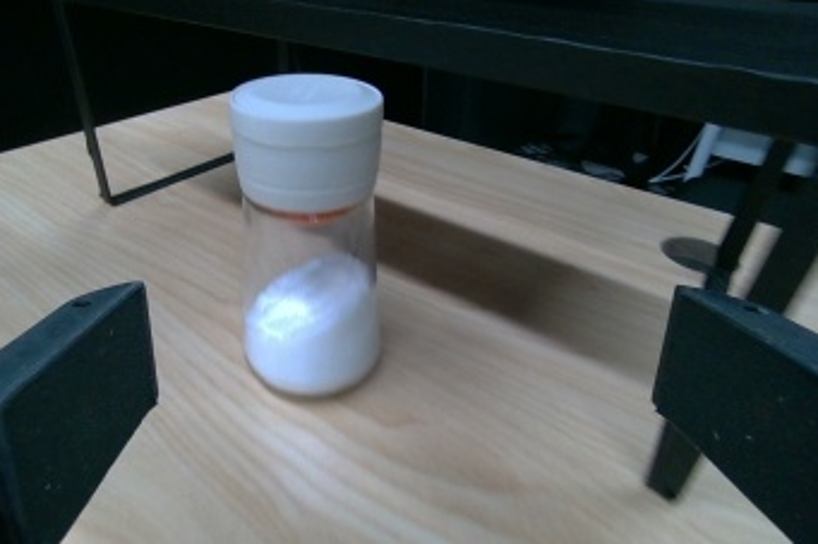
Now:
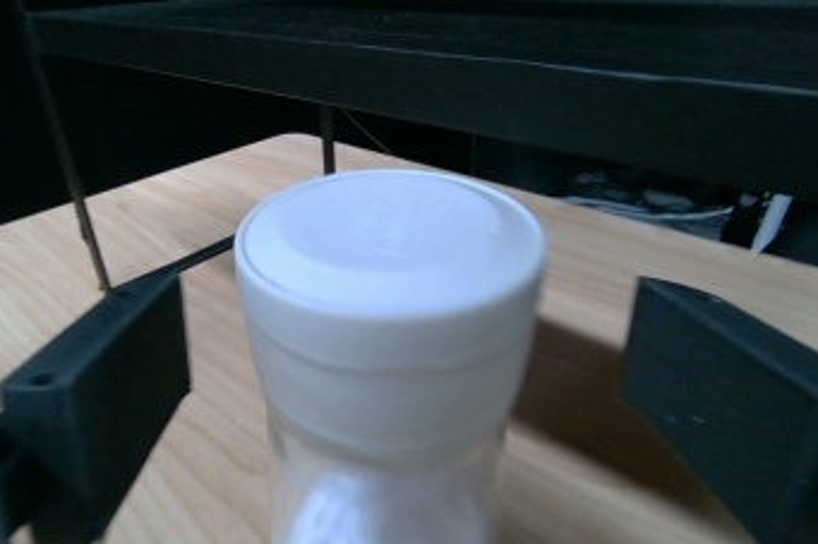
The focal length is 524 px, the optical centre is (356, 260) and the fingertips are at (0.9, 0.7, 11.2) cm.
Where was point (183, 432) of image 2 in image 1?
[177, 283]
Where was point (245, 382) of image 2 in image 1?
[219, 255]
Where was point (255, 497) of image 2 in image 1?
[229, 315]
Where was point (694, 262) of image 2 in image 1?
[562, 187]
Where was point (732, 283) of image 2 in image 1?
[585, 201]
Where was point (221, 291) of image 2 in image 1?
[197, 200]
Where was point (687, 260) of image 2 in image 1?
[558, 185]
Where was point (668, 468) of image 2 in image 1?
[506, 300]
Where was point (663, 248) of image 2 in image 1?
[542, 177]
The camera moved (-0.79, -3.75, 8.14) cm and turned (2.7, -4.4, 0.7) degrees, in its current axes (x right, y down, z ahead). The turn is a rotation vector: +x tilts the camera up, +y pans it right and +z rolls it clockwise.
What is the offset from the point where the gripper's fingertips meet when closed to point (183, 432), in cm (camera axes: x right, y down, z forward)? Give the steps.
Match in image 1: (177, 283)
Lens distortion: small
With the camera's turn undone = (177, 283) rotated by (-2.7, 4.4, -0.7) degrees = (221, 309)
Shift in y = 309 - 432 = -123 px
Pixels from centre = 309 - 260 = 49 px
Depth = (focal length · move down - pixels from centre · move ahead) / shift = (524 · (-3.75) - 49 · 8.14) / (-123) = (-1965 - 398.86) / (-123) = -2363.86 / (-123) = 19.2 cm
Right of the camera = (x - centre x) · depth / focal length = (183 - 356) · 19.2 / 524 = -6.3 cm
Down from the camera = (y - centre y) · depth / focal length = (432 - 260) · 19.2 / 524 = 6.3 cm
From the fingertips = (right, down, depth) - fingertips = (-6.3, 6.3, 19.2) - (0.9, 0.7, 11.2) = (-7.2, 5.6, 8.0) cm
Would closing now pinch that exact spot? no
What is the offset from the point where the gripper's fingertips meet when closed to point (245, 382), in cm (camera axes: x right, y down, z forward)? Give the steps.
Match in image 1: (219, 255)
Lens distortion: small
With the camera's turn undone = (219, 255) rotated by (-2.7, 4.4, -0.7) degrees = (261, 281)
Shift in y = 281 - 382 = -101 px
Pixels from centre = 281 - 260 = 21 px
Depth = (focal length · move down - pixels from centre · move ahead) / shift = (524 · (-3.75) - 21 · 8.14) / (-101) = (-1965 - 170.94) / (-101) = -2135.94 / (-101) = 21.1 cm
Right of the camera = (x - centre x) · depth / focal length = (245 - 356) · 21.1 / 524 = -4.5 cm
Down from the camera = (y - centre y) · depth / focal length = (382 - 260) · 21.1 / 524 = 4.9 cm
From the fingertips = (right, down, depth) - fingertips = (-4.5, 4.9, 21.1) - (0.9, 0.7, 11.2) = (-5.4, 4.2, 9.9) cm
Would closing now pinch that exact spot? no
